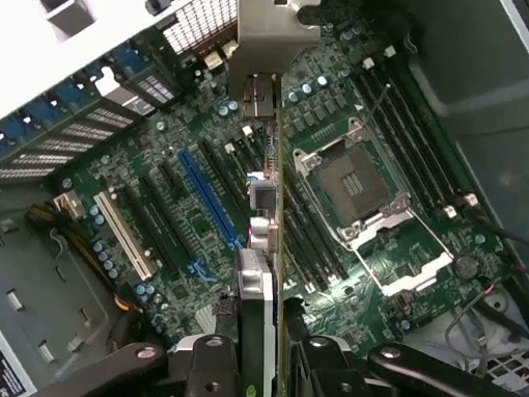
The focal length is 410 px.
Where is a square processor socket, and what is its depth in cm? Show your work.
Pixel: (354, 186)
Endpoints: (337, 157), (369, 214)
Size in the image = sqrt((369 - 337)^2 + (214 - 157)^2) = 65 px
Real size ≈ 5.7 cm
Depth = focal length * real size / size in the image = 410 * 5.7 / 65 = 36.0 cm
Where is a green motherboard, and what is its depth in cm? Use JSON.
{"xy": [183, 162], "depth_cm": 35.9}
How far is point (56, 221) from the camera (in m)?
0.31
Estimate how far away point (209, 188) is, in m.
0.36
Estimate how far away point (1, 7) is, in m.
0.38
